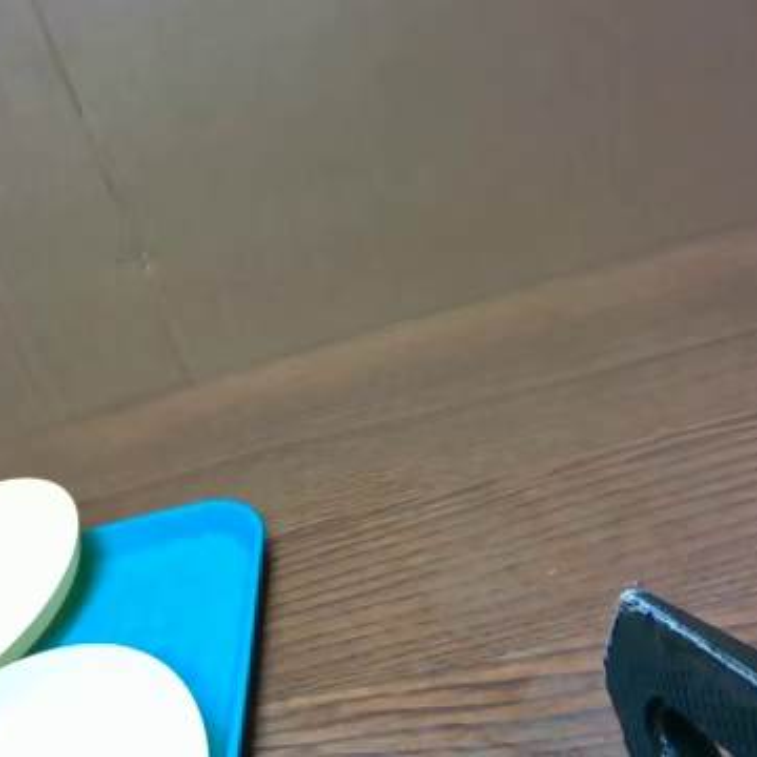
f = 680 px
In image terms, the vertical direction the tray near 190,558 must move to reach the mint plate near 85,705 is down.
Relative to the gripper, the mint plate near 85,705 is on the left.
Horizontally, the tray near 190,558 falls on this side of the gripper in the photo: left
